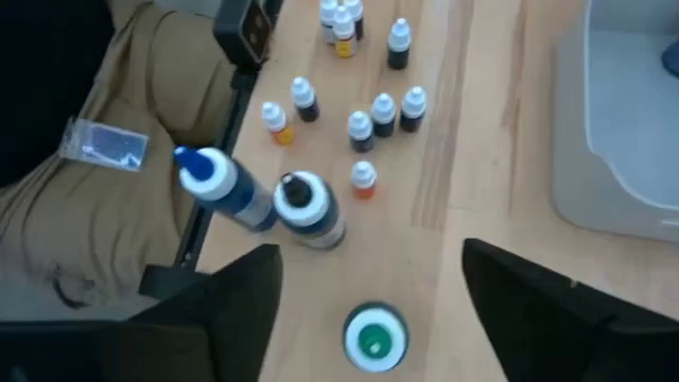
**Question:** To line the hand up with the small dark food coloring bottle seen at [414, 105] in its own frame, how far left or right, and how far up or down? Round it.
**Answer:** right: 4 centimetres / up: 3 centimetres

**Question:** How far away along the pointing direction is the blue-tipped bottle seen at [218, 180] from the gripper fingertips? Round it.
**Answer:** 8 centimetres

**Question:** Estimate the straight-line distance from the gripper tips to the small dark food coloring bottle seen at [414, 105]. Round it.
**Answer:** 17 centimetres

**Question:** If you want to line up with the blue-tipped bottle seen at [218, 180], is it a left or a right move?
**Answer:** left

